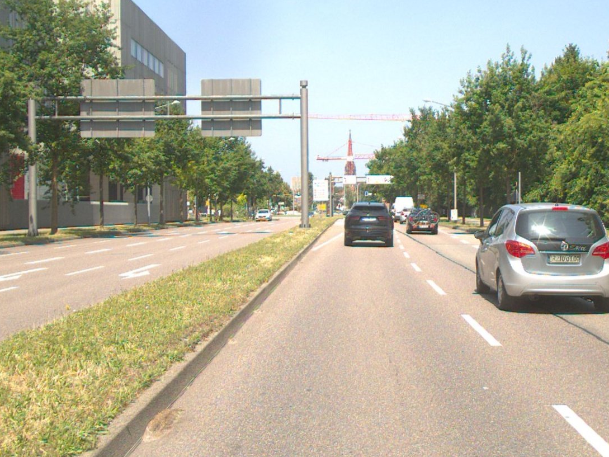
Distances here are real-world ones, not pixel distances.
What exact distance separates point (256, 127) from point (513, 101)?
1437 centimetres

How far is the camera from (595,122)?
60.3 meters

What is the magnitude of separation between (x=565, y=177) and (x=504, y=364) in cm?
5647

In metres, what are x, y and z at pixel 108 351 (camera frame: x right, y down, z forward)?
(-1.69, 1.01, 7.98)

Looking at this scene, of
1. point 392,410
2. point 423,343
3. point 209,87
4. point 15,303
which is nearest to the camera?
point 392,410

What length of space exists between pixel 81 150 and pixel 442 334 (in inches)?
2161

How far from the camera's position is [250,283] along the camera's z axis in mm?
14533

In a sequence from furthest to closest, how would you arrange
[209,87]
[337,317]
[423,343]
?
[209,87] → [337,317] → [423,343]

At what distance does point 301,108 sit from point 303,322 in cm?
3797

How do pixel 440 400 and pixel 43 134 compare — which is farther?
pixel 43 134

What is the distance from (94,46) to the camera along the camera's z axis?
51.1 meters

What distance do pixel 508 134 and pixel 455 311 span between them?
38033 mm

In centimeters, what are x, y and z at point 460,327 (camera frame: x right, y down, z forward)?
(199, 120, 1141)

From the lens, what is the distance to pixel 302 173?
4911cm

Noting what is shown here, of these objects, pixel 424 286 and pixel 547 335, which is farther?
pixel 424 286

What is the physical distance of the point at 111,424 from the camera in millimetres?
5570

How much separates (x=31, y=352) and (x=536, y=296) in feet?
24.1

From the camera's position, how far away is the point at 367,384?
783 centimetres

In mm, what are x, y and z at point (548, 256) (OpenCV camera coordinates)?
(3442, 381, 12531)

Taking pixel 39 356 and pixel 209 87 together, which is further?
pixel 209 87

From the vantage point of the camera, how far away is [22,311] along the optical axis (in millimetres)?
13044

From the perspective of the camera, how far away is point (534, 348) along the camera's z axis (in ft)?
32.0

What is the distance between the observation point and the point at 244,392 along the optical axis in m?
7.43
